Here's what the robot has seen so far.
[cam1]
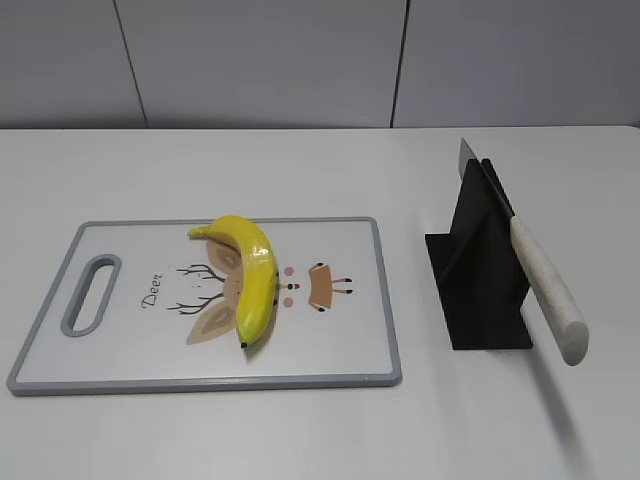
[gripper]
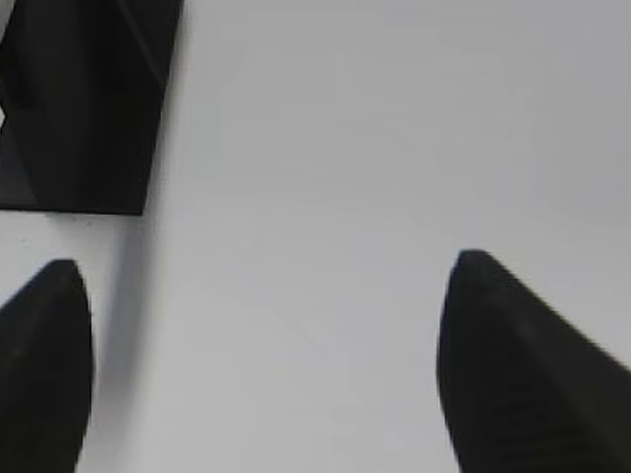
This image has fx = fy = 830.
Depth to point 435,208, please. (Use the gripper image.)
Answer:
15.4 inches
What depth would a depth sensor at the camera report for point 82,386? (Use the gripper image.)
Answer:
4.4 inches
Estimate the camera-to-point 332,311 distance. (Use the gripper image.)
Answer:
14.2 inches
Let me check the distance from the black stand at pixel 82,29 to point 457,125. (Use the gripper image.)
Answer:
7.5 inches
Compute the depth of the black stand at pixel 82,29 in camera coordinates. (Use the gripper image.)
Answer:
13.9 inches
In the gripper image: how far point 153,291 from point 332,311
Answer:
3.1 inches
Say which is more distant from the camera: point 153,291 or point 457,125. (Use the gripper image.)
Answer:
point 457,125
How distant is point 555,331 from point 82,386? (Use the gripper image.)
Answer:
2.4 inches
